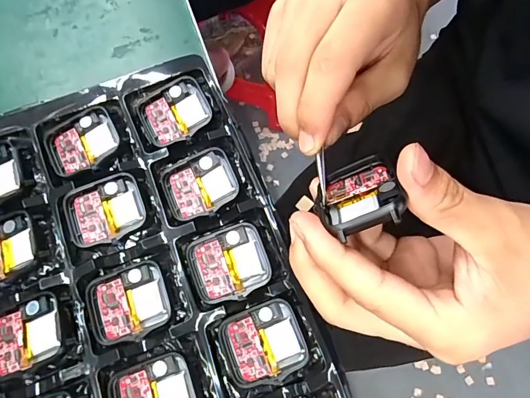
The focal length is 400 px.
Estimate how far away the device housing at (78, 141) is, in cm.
24.0
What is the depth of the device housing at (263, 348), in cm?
20.9
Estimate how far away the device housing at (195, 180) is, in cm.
23.5
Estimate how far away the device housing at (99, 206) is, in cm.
22.7
